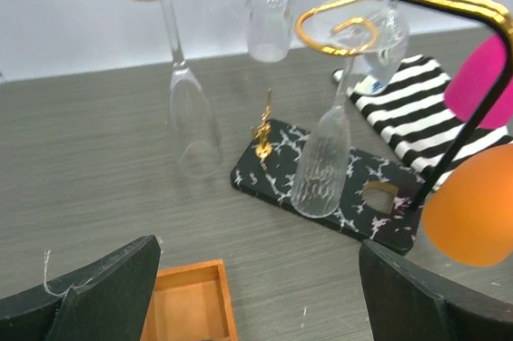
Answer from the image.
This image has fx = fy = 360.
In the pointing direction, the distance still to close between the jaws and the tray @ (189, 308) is 9cm.
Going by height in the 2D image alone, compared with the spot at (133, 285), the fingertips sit higher.
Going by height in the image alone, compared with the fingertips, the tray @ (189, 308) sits lower.
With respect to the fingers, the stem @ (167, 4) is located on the left.
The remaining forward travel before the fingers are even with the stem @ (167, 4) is 20cm.
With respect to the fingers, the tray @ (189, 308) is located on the left.
